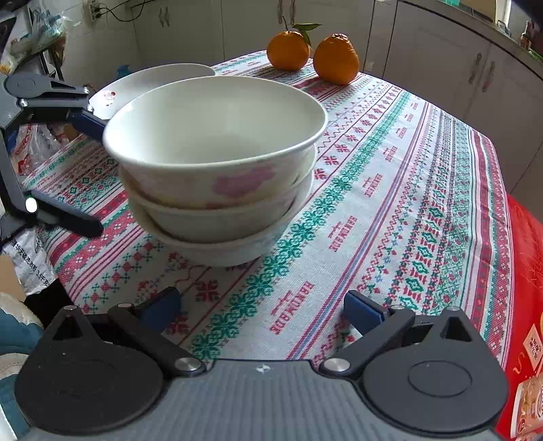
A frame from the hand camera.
pixel [287, 351] ↔ pixel [377, 60] distance (centimeters): 106.9
pixel [76, 154] distance to camera (centimeters): 25.2
pixel [101, 252] vs pixel [195, 243] nearer camera: pixel [195, 243]
nearest pick (pixel [377, 60], pixel [236, 97]): pixel [236, 97]
